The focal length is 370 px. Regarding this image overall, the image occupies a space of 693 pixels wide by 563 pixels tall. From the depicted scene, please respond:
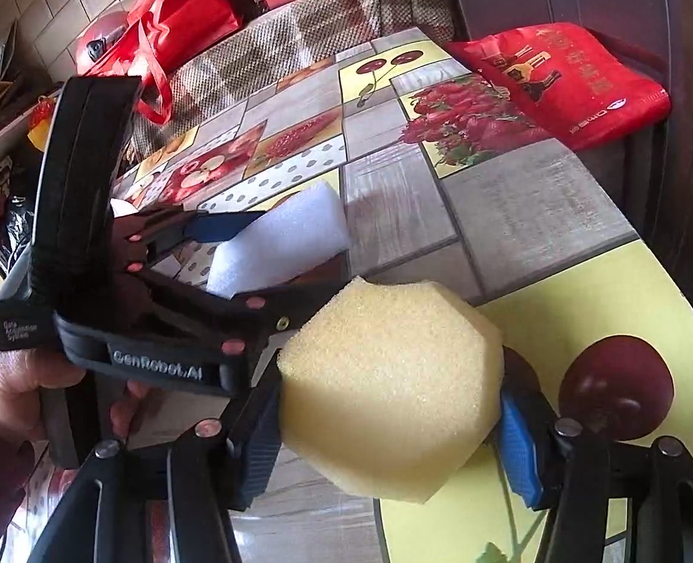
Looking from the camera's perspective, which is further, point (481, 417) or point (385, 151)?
point (385, 151)

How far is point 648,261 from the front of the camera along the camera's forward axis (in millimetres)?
108

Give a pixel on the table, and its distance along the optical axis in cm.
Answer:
[542, 207], 14.8 cm

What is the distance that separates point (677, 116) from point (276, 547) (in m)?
0.527

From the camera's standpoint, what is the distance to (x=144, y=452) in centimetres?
7.5

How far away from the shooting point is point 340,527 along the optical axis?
4.17 inches

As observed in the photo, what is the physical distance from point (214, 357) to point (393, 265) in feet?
0.317

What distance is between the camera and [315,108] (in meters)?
0.374

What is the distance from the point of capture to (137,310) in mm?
116

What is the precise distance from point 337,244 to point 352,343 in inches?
3.51

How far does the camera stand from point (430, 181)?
0.196m

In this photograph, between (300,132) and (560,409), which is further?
(300,132)

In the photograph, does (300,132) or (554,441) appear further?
(300,132)

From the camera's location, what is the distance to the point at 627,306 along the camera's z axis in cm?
10.4

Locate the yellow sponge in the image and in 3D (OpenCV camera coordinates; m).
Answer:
[392, 387], at (0.011, 0.027, 0.092)

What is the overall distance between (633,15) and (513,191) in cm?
40.8

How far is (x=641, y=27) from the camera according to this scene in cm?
26.1

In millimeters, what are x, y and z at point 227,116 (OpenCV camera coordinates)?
(-196, -259, 528)

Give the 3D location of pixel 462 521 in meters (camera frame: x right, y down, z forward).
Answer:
(0.032, 0.073, 0.090)
